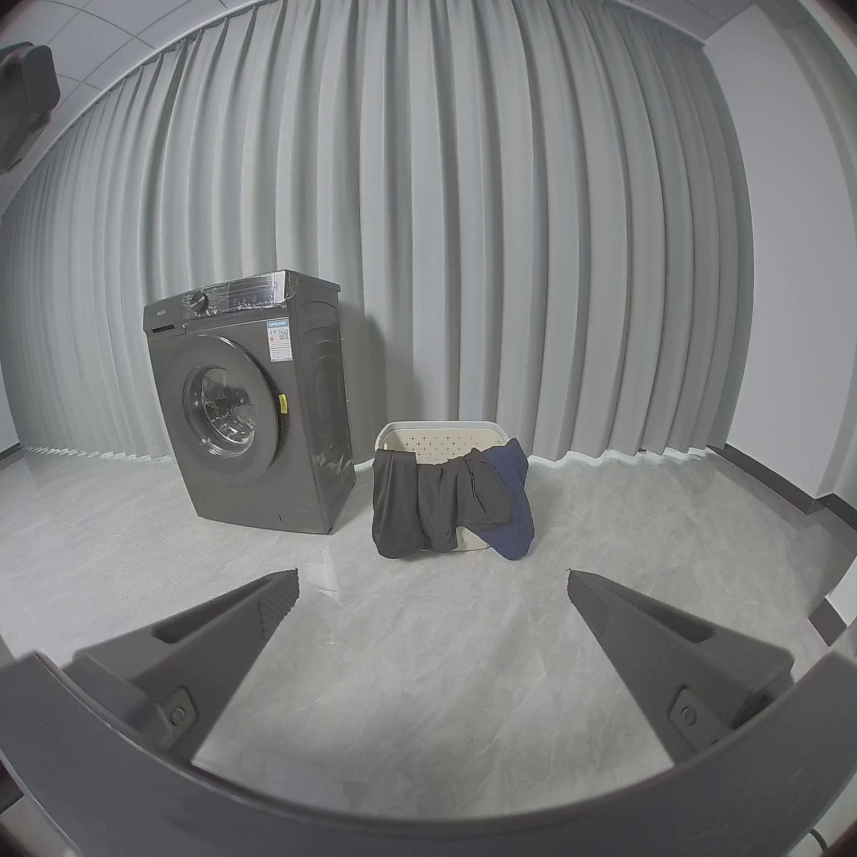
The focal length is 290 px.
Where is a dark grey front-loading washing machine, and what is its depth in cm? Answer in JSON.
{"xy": [245, 355], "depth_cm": 68.4}
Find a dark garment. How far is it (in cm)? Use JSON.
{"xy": [398, 534], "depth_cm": 75.5}
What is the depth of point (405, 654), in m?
0.557
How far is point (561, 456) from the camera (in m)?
1.381
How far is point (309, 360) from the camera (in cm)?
80.5
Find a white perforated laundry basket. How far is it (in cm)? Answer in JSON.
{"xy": [435, 442], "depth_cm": 99.7}
